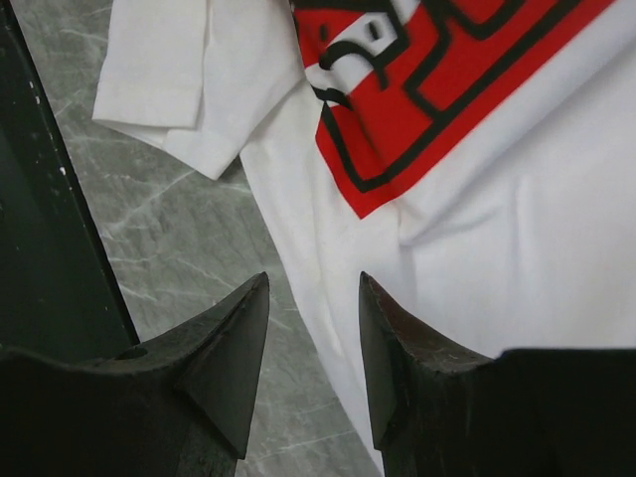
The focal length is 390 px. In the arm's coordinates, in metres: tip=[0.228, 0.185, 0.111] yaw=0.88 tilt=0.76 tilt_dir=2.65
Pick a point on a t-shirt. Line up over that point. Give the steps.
T-shirt: pixel (449, 158)
Going straight down, the gripper lands at: (346, 248)
Offset right in the picture: about 0.056 m
Offset up in the picture: about 0.052 m
Picture right, in the arm's axes = (cos(yaw), sin(yaw)) = (cos(0.88), sin(0.88)) = (0.637, 0.771)
Picture up, in the arm's axes = (-sin(yaw), cos(yaw)) = (-0.771, 0.637)
Move = offset right * picture right + offset up * picture up = 0.056 * (0.637, 0.771) + 0.052 * (-0.771, 0.637) = (-0.004, 0.076) m
New position = tip + move = (0.228, 0.185) + (-0.004, 0.076) = (0.224, 0.261) m
Distance to move = sqrt((-0.004)^2 + 0.076^2) = 0.076 m
Lined up already (within 0.02 m)? 0.076 >= 0.02, so no
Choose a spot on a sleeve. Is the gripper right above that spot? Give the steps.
Sleeve: pixel (197, 70)
Going straight down, the gripper lands at: (346, 248)
Offset right in the picture: about -0.099 m
Offset up in the picture: about 0.112 m
Picture right, in the arm's axes = (cos(yaw), sin(yaw)) = (cos(0.88), sin(0.88)) = (0.637, 0.771)
Picture up, in the arm's axes = (-sin(yaw), cos(yaw)) = (-0.771, 0.637)
Move = offset right * picture right + offset up * picture up = -0.099 * (0.637, 0.771) + 0.112 * (-0.771, 0.637) = (-0.149, -0.005) m
New position = tip + move = (0.228, 0.185) + (-0.149, -0.005) = (0.079, 0.180) m
Distance to move = sqrt((-0.149)^2 + (-0.005)^2) = 0.149 m
Lined up (within 0.02 m)? 0.149 >= 0.02, so no
